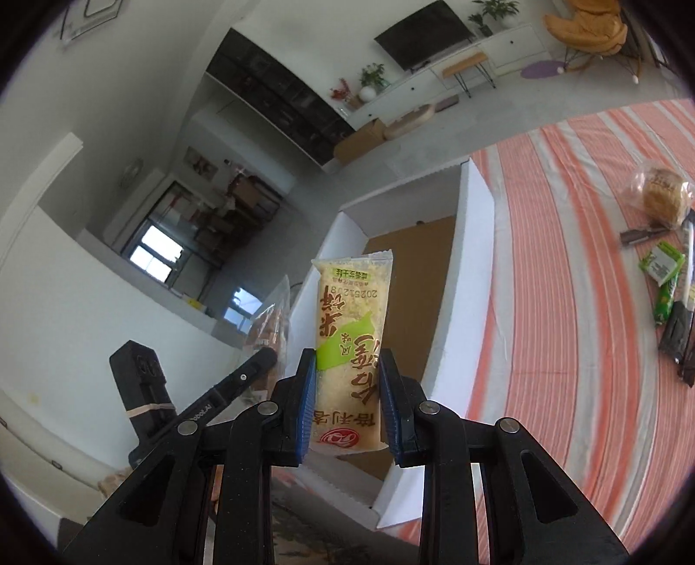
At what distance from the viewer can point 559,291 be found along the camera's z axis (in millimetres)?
240

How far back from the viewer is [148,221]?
3.959 metres

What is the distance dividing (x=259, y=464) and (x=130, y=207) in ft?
18.514

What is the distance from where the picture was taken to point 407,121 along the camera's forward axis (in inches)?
88.95

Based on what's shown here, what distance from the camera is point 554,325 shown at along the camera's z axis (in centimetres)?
22.8

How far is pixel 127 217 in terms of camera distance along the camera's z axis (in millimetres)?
3667

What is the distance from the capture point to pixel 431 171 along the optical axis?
1.283ft

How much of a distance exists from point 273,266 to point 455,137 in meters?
2.212

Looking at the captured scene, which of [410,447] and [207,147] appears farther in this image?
[207,147]

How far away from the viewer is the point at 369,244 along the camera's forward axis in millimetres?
584

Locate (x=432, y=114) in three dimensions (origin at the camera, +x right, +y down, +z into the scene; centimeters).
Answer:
(86.6, -167.6, 210.7)

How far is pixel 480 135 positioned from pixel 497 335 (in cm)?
177.3

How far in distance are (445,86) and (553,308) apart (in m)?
2.744

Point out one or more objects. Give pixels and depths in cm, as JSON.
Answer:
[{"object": "yellow rice-cracker packet", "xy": [351, 339], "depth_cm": 11.2}, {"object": "striped worktop", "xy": [564, 282], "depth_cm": 23.8}, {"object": "box", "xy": [474, 243], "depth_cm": 28.4}]

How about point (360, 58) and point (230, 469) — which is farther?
point (360, 58)

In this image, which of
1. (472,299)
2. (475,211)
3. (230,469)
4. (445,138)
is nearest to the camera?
(230,469)

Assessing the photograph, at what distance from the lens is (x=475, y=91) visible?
1800 millimetres

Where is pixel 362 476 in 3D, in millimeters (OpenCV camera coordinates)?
(23, 231, 270)
